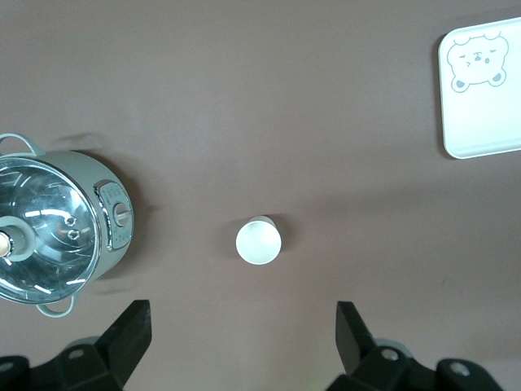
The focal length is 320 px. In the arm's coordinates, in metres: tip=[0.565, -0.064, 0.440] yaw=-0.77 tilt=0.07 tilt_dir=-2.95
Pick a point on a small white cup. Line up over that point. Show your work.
Small white cup: at (259, 242)
Going straight down, the gripper lands at: (267, 197)
Offset right in the image ≈ -0.012 m
Offset up in the image ≈ -0.060 m
Image right, in the arm's axes = (cos(yaw), sin(yaw)) = (cos(-0.77), sin(-0.77)) = (0.718, -0.696)
Image up, in the arm's axes = (-sin(yaw), cos(yaw)) = (0.696, 0.718)
Move = offset right × image right + offset up × image up = -0.012 × (0.718, -0.696) + (-0.060) × (0.696, 0.718) = (-0.050, -0.035) m
Goal = tip + move = (0.565, -0.064) + (-0.050, -0.035) = (0.515, -0.099) m
Distance to move = √((-0.050)² + (-0.035)²) = 0.061 m
Lined up to begin with (within 0.02 m)? 0.061 ≥ 0.02, so no
